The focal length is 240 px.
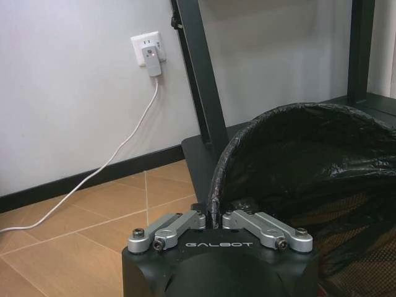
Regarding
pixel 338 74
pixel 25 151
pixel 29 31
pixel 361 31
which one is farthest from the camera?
pixel 338 74

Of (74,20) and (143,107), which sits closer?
(74,20)

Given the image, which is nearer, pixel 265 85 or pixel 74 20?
pixel 74 20

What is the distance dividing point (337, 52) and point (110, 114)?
2.719 feet

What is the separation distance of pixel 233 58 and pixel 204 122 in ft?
0.822

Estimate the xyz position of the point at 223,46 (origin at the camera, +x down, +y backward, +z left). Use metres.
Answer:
(-0.341, -0.783, -0.079)

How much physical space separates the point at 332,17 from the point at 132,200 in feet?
2.940

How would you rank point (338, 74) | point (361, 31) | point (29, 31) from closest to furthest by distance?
point (29, 31) < point (361, 31) < point (338, 74)

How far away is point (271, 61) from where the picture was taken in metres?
0.838

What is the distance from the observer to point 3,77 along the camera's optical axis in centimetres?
68.5

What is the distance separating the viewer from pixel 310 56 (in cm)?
86.0

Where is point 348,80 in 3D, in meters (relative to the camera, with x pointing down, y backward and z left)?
(-0.241, -0.806, -0.498)

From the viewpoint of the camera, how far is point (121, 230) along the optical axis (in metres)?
0.630

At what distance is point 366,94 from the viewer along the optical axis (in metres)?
0.809

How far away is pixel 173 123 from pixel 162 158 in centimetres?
13.5

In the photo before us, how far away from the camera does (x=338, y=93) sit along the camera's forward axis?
94.0 centimetres

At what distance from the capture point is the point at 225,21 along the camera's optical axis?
29.64 inches

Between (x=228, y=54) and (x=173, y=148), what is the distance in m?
0.371

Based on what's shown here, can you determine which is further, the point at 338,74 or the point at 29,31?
the point at 338,74

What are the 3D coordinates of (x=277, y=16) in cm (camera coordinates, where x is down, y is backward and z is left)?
(-43.9, -78.0, -25.0)

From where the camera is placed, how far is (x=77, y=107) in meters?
0.761

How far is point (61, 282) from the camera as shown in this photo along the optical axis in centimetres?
52.2

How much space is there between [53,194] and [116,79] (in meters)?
0.458
